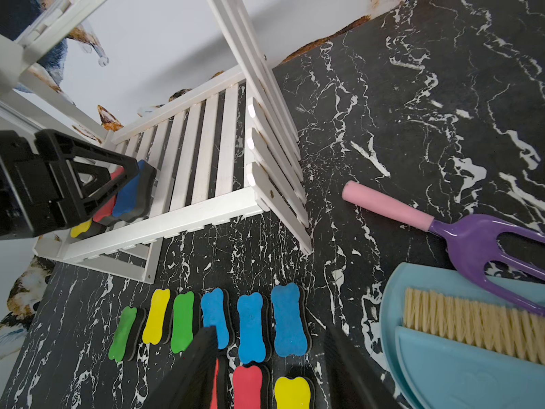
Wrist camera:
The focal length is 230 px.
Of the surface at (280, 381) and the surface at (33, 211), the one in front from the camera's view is the surface at (33, 211).
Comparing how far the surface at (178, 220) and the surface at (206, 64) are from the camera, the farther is the surface at (206, 64).
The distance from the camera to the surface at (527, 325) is 19 cm.
